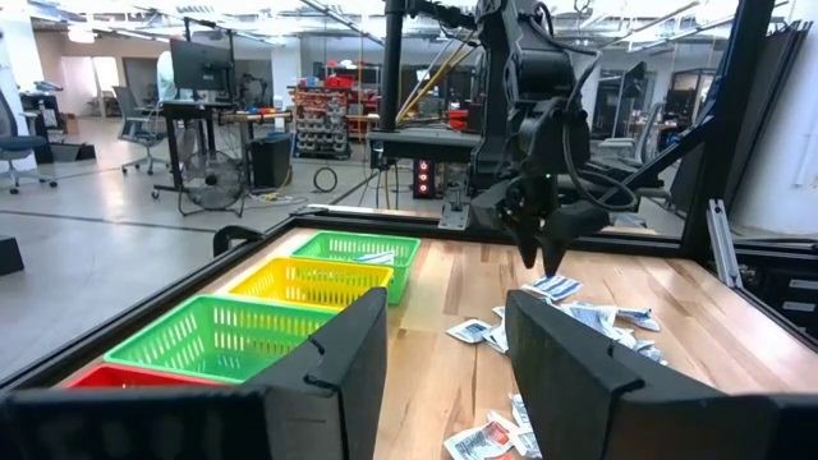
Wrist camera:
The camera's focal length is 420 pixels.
Compared with panning left, does panning the camera right carry less or more chance of the green basket at pixel (220, 337) blocking the middle of the view? less
To shove the green basket at pixel (220, 337) toward the middle of the image, which side of it do you press on, left or right? left
